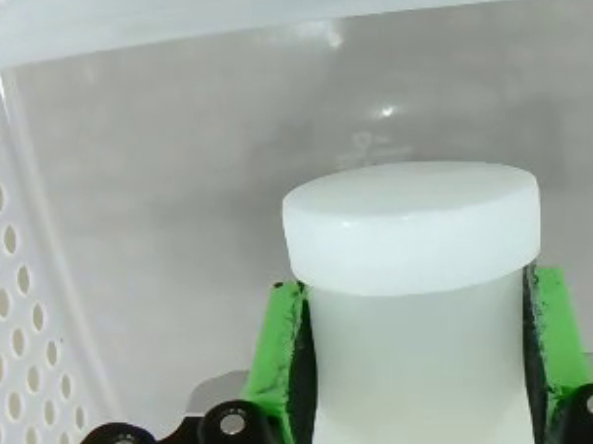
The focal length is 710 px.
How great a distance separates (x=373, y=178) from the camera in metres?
0.145

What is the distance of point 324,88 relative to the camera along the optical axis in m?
0.162

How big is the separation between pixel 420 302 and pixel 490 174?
3.1 centimetres

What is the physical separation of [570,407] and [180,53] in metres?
0.115

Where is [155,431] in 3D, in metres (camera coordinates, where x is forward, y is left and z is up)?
(0.217, 0.046, -0.066)

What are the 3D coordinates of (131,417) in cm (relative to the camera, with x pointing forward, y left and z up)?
(21.5, 5.3, -6.2)

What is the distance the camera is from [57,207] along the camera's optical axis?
18.5 centimetres

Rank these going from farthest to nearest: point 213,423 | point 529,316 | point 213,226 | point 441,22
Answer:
point 213,226 → point 441,22 → point 529,316 → point 213,423

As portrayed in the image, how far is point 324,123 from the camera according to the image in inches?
6.53

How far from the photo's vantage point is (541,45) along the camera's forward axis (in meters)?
0.151

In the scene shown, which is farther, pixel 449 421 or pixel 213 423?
pixel 449 421

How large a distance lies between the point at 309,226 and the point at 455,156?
5.1 cm

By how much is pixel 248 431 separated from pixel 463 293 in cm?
4.7

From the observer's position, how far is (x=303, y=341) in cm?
13.4

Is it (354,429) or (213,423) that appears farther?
(354,429)

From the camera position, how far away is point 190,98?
16.7 cm

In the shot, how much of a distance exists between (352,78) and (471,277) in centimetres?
5.9

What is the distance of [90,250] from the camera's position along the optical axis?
0.190 m

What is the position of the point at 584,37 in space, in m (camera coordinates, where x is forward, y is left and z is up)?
(0.149, -0.065, 0.042)

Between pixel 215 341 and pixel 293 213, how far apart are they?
0.075m

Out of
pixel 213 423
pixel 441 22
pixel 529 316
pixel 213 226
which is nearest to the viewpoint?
pixel 213 423

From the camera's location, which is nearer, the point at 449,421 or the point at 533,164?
the point at 449,421

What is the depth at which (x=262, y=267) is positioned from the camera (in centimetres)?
18.5
